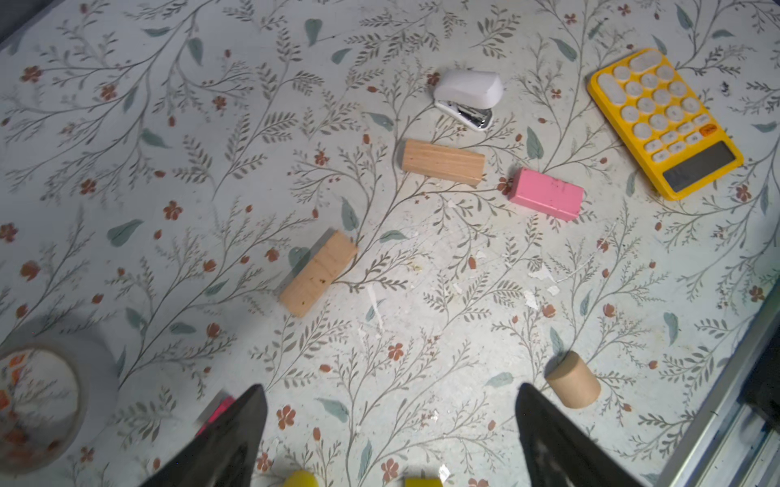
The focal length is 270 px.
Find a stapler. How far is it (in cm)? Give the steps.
Location: (469, 92)
Edge pixels: (438, 83), (494, 105)
Size in the image = √((494 - 438)² + (105 - 83)²) = 60 px
Physical size ≈ 5.5 cm
Depth = focal length · physical size / size in the image = 270 · 5.5 / 60 = 24.8 cm
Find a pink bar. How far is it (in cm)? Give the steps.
Location: (540, 191)
Edge pixels: (515, 183), (580, 206)
Size in the image = √((580 - 515)² + (206 - 183)²) = 69 px
Physical size ≈ 6.3 cm
Depth = focal length · physical size / size in the image = 270 · 6.3 / 69 = 24.7 cm
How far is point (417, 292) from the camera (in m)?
0.250
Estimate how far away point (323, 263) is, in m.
0.236
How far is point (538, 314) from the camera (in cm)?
25.1
